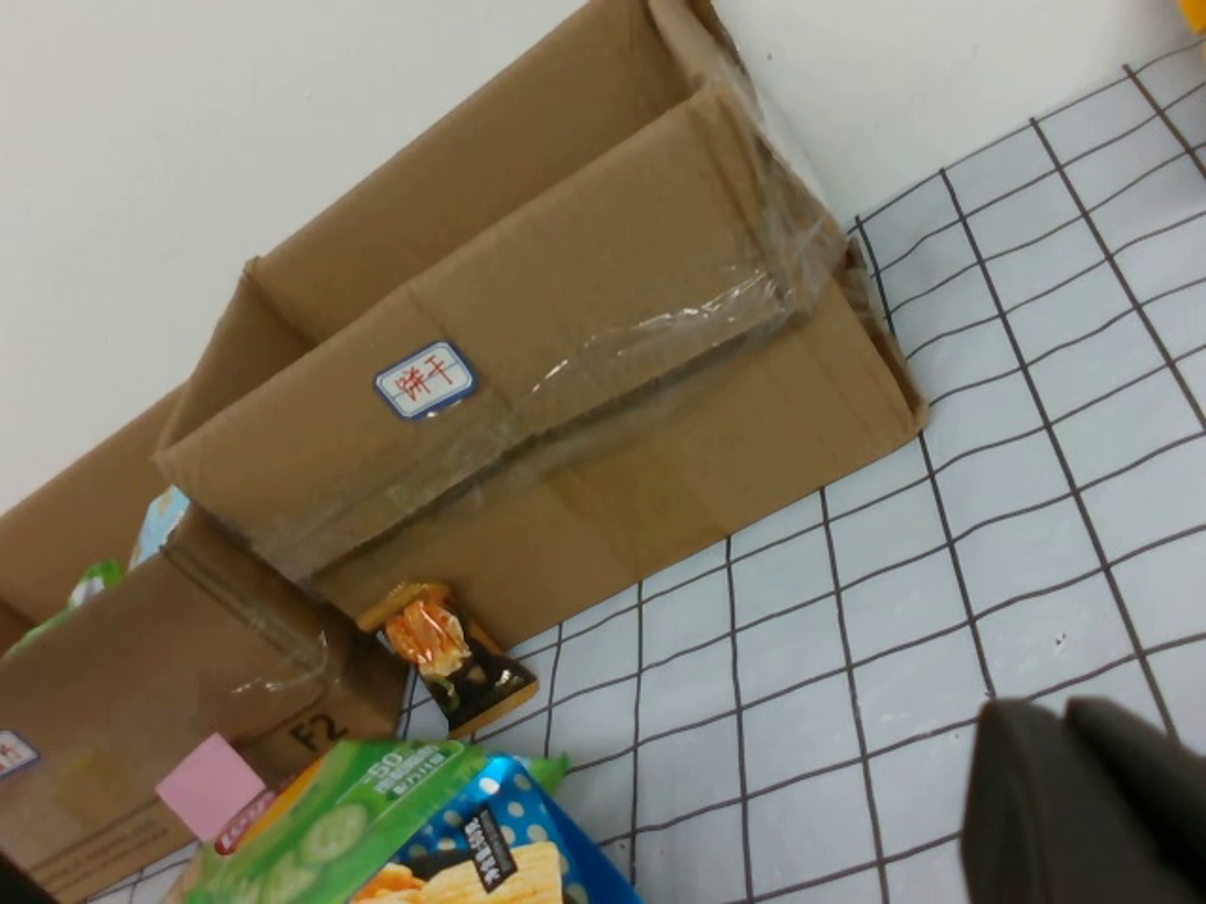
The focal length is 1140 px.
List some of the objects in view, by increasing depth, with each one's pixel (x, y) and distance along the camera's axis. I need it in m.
1. blue snack bag: [502, 839]; 0.356 m
2. brown cardboard box: [586, 330]; 0.432 m
3. brown cardboard box: [200, 639]; 0.521 m
4. pink sticky note: [213, 784]; 0.541 m
5. green snack bag: [106, 573]; 0.573 m

